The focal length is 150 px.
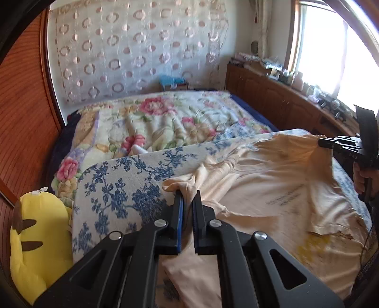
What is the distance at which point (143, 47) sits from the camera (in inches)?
51.18

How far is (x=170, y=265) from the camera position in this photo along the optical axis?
0.417ft

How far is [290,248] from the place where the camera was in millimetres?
143

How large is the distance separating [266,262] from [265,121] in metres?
1.13

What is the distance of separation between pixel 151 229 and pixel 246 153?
25.2 centimetres

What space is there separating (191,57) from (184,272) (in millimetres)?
2039

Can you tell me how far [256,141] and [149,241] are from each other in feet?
1.03

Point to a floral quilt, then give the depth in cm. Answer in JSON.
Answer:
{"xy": [160, 118], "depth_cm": 85.7}

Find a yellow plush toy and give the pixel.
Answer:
[38,236]

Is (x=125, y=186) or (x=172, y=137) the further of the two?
(x=172, y=137)

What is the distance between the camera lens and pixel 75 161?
46.8cm

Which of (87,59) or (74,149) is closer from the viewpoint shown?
(74,149)

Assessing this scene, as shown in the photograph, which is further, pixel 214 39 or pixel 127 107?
pixel 214 39

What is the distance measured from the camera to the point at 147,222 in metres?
0.17

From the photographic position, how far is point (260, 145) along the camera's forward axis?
29.7 centimetres

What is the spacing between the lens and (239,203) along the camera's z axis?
198mm

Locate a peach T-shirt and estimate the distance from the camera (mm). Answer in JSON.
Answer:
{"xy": [272, 189], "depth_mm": 218}

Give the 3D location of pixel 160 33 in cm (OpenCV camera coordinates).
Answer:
(-33.7, -146.6, 124.1)

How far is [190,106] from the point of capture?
3.345ft

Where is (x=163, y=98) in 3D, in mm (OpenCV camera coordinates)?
(-196, -459, 1077)
